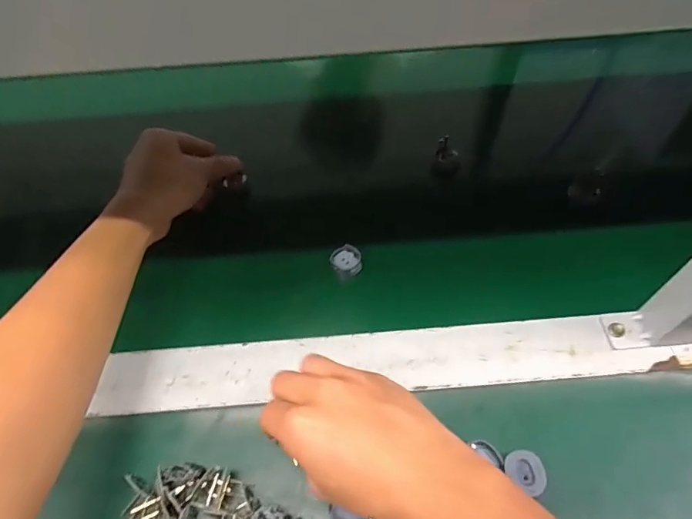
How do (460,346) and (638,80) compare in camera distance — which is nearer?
(460,346)

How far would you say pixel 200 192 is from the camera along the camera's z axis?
40.2 cm

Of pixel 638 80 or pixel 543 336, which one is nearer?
pixel 543 336

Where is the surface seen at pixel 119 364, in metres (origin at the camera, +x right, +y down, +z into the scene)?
(-0.178, 0.082, 0.368)

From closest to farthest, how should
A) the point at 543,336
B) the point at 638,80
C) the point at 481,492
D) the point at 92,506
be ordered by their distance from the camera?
the point at 481,492 < the point at 92,506 < the point at 543,336 < the point at 638,80

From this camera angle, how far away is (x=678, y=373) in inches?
13.89

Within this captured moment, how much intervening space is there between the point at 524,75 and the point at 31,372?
690 mm

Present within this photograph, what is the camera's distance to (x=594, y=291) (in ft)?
1.397

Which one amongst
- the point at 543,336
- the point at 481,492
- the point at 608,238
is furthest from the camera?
the point at 608,238

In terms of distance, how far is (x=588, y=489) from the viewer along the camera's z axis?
30.8 cm

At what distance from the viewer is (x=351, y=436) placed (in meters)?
0.244

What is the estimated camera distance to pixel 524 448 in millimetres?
322

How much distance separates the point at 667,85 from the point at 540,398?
0.700m

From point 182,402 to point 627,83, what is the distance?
2.855ft

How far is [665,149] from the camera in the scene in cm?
80.2

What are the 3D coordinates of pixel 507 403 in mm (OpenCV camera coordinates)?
(116, 104, 338)

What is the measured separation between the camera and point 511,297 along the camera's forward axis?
0.472m

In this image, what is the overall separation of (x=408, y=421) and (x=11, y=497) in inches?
7.90

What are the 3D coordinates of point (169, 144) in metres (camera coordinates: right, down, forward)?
(-0.150, -0.098, 0.400)

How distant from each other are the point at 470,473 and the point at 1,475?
0.229 m

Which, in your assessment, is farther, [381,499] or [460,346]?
[460,346]

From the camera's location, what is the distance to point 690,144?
768mm

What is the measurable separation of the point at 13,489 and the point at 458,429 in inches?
10.46
